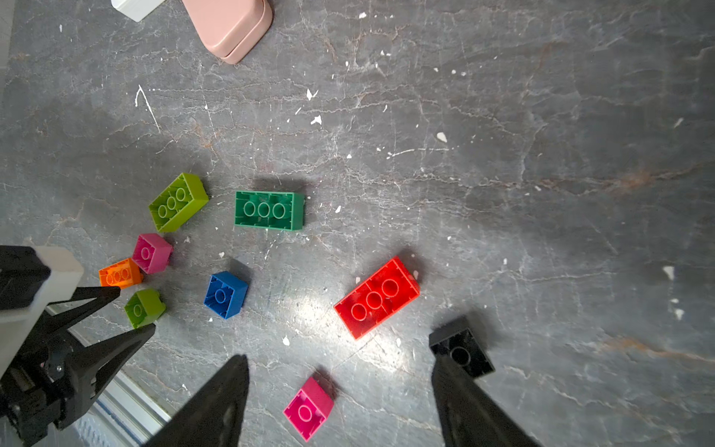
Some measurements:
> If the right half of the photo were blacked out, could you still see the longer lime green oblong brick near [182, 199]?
yes
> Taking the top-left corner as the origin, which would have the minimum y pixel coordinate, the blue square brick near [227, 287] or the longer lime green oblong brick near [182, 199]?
the longer lime green oblong brick
